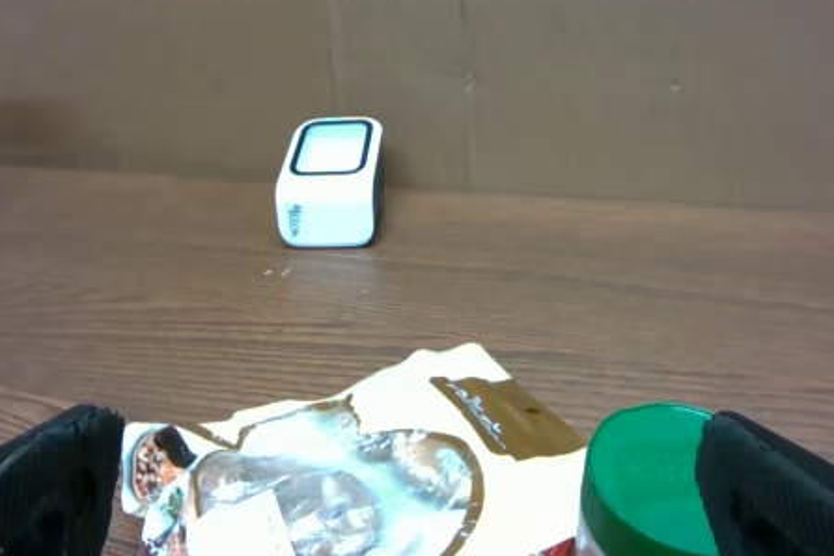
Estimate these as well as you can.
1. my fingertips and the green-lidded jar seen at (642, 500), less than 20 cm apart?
Yes.
